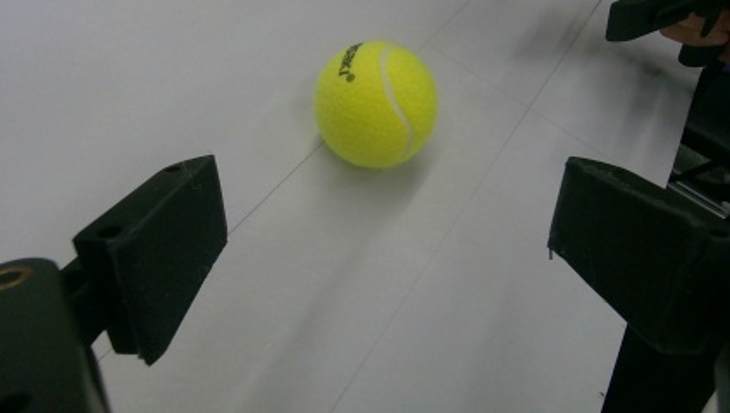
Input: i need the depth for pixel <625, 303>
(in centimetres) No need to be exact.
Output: 7cm from the camera.
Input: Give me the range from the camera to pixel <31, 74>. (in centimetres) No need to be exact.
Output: Roughly 21cm.
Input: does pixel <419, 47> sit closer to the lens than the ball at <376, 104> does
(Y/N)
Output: N.
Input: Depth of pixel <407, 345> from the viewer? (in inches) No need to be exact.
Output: About 7in.
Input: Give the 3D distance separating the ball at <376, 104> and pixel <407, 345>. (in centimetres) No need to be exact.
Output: Close to 12cm.
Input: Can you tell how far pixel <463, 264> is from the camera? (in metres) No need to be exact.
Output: Close to 0.21m.
